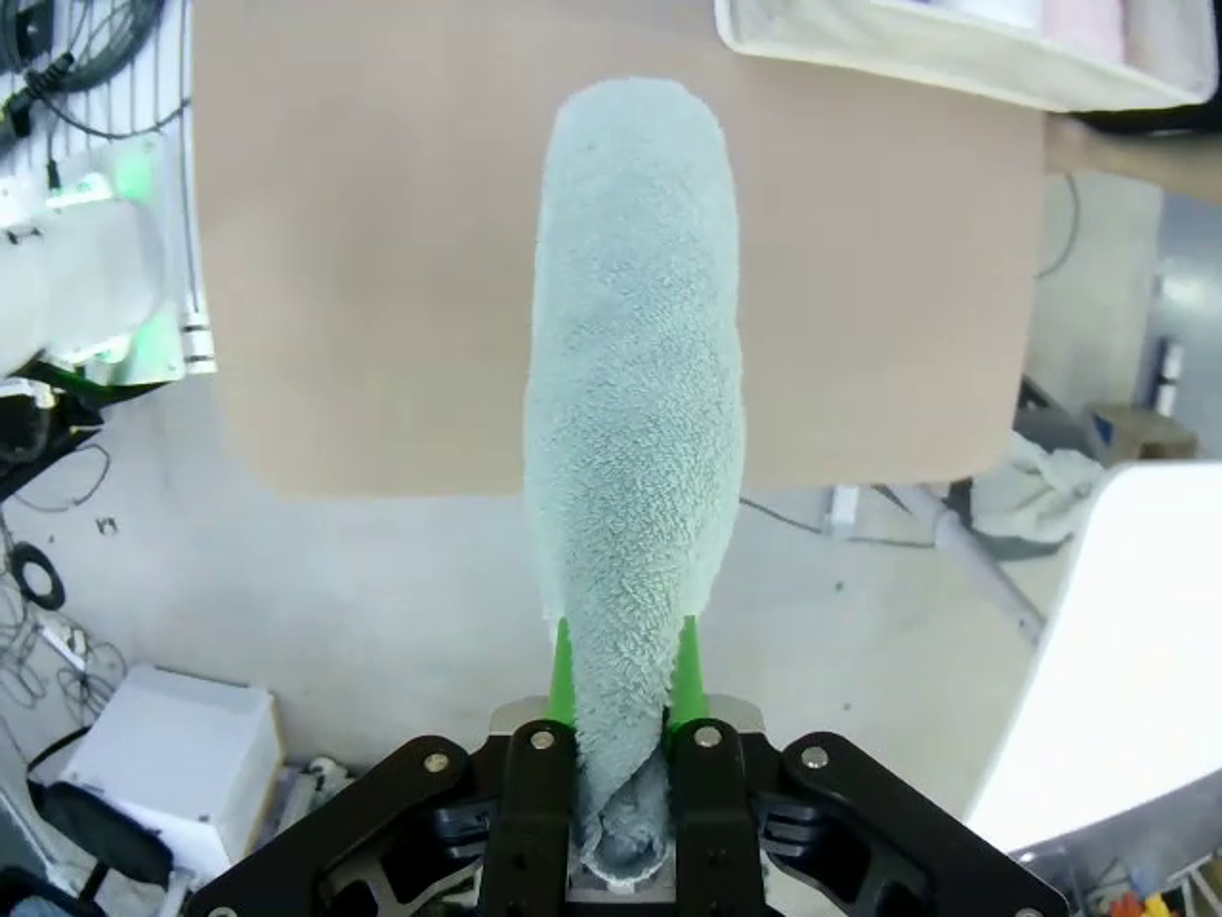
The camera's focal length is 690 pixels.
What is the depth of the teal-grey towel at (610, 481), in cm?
14.9
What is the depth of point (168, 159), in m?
0.49
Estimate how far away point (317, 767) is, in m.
1.76
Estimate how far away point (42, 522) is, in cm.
145.2
